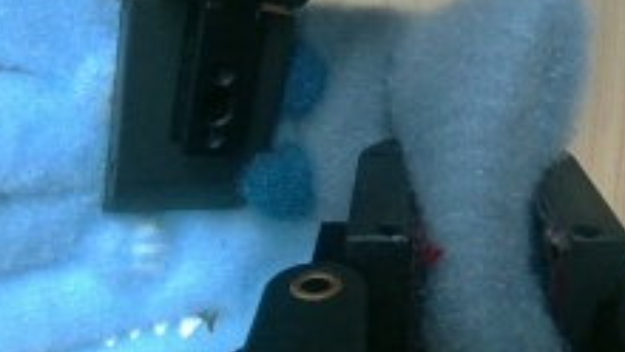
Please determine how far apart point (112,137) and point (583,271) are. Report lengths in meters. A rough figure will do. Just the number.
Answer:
0.07
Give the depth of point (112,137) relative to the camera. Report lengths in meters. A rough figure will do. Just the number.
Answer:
0.10
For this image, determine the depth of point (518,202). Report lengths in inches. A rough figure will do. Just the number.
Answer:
3
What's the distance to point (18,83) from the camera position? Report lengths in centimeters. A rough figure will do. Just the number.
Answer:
10
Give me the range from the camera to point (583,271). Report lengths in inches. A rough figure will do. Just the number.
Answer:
3
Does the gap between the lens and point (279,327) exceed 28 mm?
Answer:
Yes
